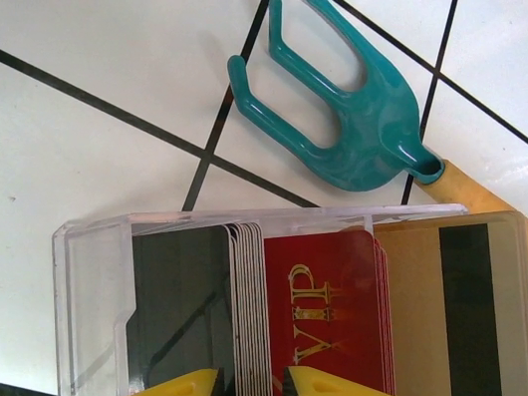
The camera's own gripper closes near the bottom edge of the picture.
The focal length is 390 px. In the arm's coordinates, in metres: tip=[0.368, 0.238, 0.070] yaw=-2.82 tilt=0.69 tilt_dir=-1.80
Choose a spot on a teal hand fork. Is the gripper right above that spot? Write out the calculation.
Teal hand fork: at (336, 90)
Spot straight below the gripper: (254, 389)
Gap right in the picture: about 0.063 m
Gap up in the picture: about 0.110 m
Picture right, in the arm's axes = (cos(yaw), sin(yaw)) = (cos(-2.82), sin(-2.82)) = (-0.949, -0.316)
Picture up, in the arm's axes = (-sin(yaw), cos(yaw)) = (0.316, -0.949)
Move = gap right * picture right + gap up * picture up = 0.063 * (-0.949, -0.316) + 0.110 * (0.316, -0.949) = (-0.025, -0.124) m
Goal = tip + move = (0.368, 0.238) + (-0.025, -0.124) = (0.343, 0.114) m
Length of the move = sqrt((-0.025)^2 + (-0.124)^2) = 0.126 m
Lined up (within 0.02 m)? 0.126 >= 0.02, so no
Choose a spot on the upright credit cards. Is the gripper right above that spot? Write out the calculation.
Upright credit cards: at (326, 319)
Spot straight below the gripper: (254, 389)
Gap right in the picture: about 0.017 m
Gap up in the picture: about 0.015 m
Picture right, in the arm's axes = (cos(yaw), sin(yaw)) = (cos(-2.82), sin(-2.82)) = (-0.949, -0.316)
Picture up, in the arm's axes = (-sin(yaw), cos(yaw)) = (0.316, -0.949)
Move = gap right * picture right + gap up * picture up = 0.017 * (-0.949, -0.316) + 0.015 * (0.316, -0.949) = (-0.011, -0.020) m
Goal = tip + move = (0.368, 0.238) + (-0.011, -0.020) = (0.357, 0.218) m
Length of the move = sqrt((-0.011)^2 + (-0.020)^2) = 0.023 m
Lined up (within 0.02 m)? 0.023 >= 0.02, so no
